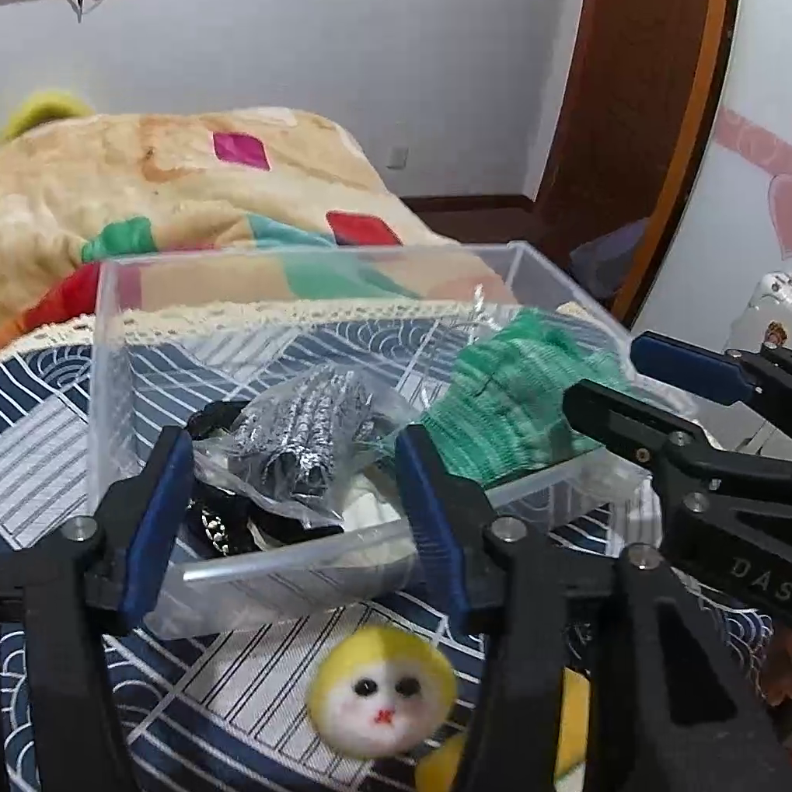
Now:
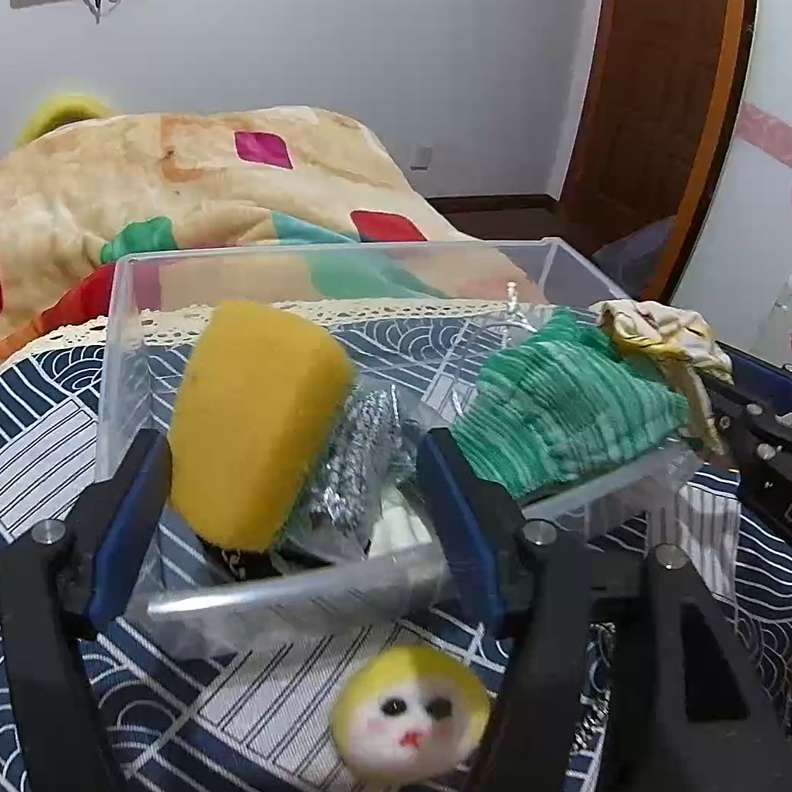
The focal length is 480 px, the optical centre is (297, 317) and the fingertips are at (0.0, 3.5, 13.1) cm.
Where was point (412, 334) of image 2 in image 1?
[382, 334]
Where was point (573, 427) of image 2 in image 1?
[542, 419]
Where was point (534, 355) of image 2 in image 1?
[506, 351]
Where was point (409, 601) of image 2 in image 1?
[379, 585]
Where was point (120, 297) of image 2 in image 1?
[105, 297]
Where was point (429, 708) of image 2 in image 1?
[398, 687]
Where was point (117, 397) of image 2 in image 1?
[105, 395]
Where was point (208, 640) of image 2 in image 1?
[191, 620]
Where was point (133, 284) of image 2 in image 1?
[117, 285]
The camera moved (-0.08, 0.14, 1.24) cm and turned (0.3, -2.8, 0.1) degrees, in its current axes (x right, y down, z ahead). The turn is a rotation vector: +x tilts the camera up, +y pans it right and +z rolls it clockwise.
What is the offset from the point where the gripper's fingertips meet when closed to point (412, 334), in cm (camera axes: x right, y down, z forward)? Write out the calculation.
Same point in image 1: (382, 334)
Lens distortion: small
With the camera's turn undone = (382, 334) rotated by (-0.3, 2.8, -0.1) degrees = (406, 337)
Disparity in x = 406 - 412 = -6 px, too small to triangulate
Depth by eye ≈ 28.3 cm
Right of the camera = (x - centre x) × depth / focal length = (412 - 297) × 28.3 / 480 = 6.8 cm
Down from the camera = (y - centre y) × depth / focal length = (334 - 317) × 28.3 / 480 = 1.0 cm
Offset = (right, down, depth) - fingertips = (6.8, 1.0, 28.3) - (0.0, 3.5, 13.1) = (6.8, -2.5, 15.2) cm
Is that point where the fingertips would close? no
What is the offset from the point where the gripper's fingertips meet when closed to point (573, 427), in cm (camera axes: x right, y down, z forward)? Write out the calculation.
Same point in image 1: (542, 419)
Lens distortion: too large to triangulate
Depth by eye ≈ 14.2 cm
Right of the camera ≈ 9.5 cm
Down from the camera ≈ 3.8 cm
Offset = (right, down, depth) - fingertips = (9.5, 3.8, 14.2) - (0.0, 3.5, 13.1) = (9.5, 0.3, 1.1) cm
Is that point where the fingertips would close? no
